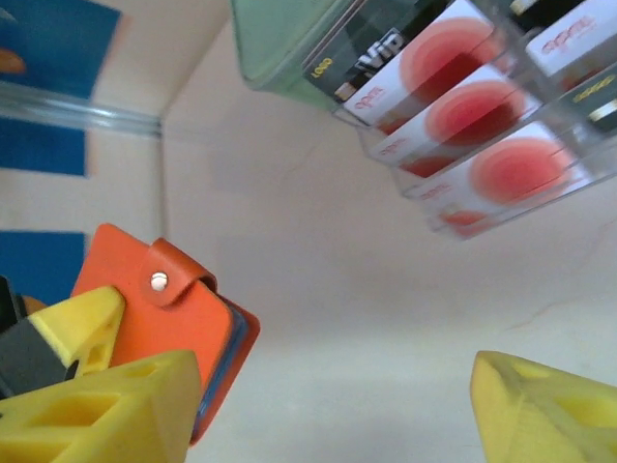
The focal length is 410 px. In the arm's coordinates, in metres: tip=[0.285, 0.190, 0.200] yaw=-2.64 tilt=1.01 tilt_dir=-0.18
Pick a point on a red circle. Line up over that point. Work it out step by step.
Red circle: pixel (521, 168)
Where the gripper would land: (613, 314)
Error right in the picture ≈ -0.030 m
Error up in the picture ≈ 0.078 m
Picture right, in the arm's axes = (cos(yaw), sin(yaw)) = (cos(-2.64), sin(-2.64)) = (-0.877, -0.481)
Picture up, in the arm's axes = (-sin(yaw), cos(yaw)) = (0.481, -0.877)
Move = error right * picture right + error up * picture up = -0.030 * (-0.877, -0.481) + 0.078 * (0.481, -0.877) = (0.064, -0.054) m
Target = tip + move = (0.285, 0.190) + (0.064, -0.054) = (0.349, 0.136) m
Distance to move = sqrt(0.064^2 + (-0.054)^2) = 0.084 m
Lined up to begin with (within 0.02 m)? 0.084 >= 0.02, so no
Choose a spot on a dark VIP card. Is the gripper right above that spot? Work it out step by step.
Dark VIP card: pixel (404, 4)
Where the gripper would land: (613, 314)
Error right in the picture ≈ -0.050 m
Error up in the picture ≈ 0.153 m
Picture right, in the arm's axes = (cos(yaw), sin(yaw)) = (cos(-2.64), sin(-2.64)) = (-0.877, -0.481)
Picture up, in the arm's axes = (-sin(yaw), cos(yaw)) = (0.481, -0.877)
Move = error right * picture right + error up * picture up = -0.050 * (-0.877, -0.481) + 0.153 * (0.481, -0.877) = (0.117, -0.110) m
Target = tip + move = (0.285, 0.190) + (0.117, -0.110) = (0.402, 0.080) m
Distance to move = sqrt(0.117^2 + (-0.110)^2) = 0.161 m
Lined up (within 0.02 m)? 0.161 >= 0.02, so no
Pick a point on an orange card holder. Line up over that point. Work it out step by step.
Orange card holder: pixel (176, 312)
Where the gripper would land: (613, 314)
Error right in the picture ≈ -0.122 m
Error up in the picture ≈ 0.002 m
Picture right, in the arm's axes = (cos(yaw), sin(yaw)) = (cos(-2.64), sin(-2.64)) = (-0.877, -0.481)
Picture up, in the arm's axes = (-sin(yaw), cos(yaw)) = (0.481, -0.877)
Move = error right * picture right + error up * picture up = -0.122 * (-0.877, -0.481) + 0.002 * (0.481, -0.877) = (0.108, 0.057) m
Target = tip + move = (0.285, 0.190) + (0.108, 0.057) = (0.393, 0.247) m
Distance to move = sqrt(0.108^2 + 0.057^2) = 0.122 m
Lined up to begin with (within 0.02 m)? 0.122 >= 0.02, so no
